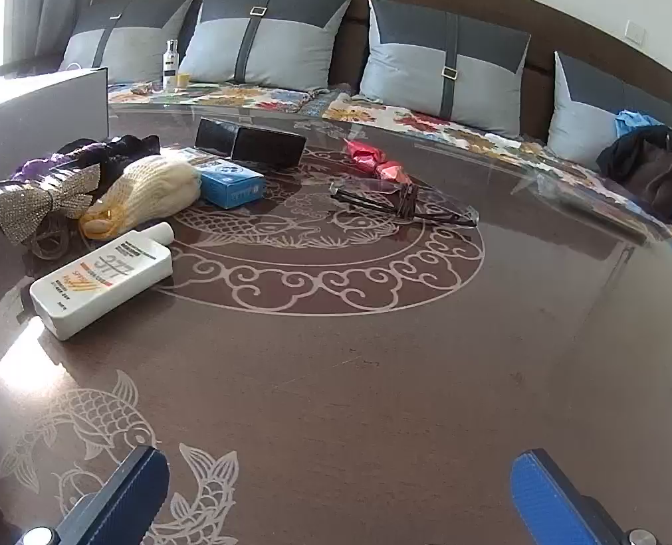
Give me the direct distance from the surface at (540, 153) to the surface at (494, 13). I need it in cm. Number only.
59.1
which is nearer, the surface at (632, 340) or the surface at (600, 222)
surface at (632, 340)
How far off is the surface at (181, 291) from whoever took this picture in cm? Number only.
23.0
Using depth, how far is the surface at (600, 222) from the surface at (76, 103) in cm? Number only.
70.4
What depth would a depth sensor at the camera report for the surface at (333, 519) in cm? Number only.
13.2
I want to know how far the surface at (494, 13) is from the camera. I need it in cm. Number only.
121.9
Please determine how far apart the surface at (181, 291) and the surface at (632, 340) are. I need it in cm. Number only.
33.6
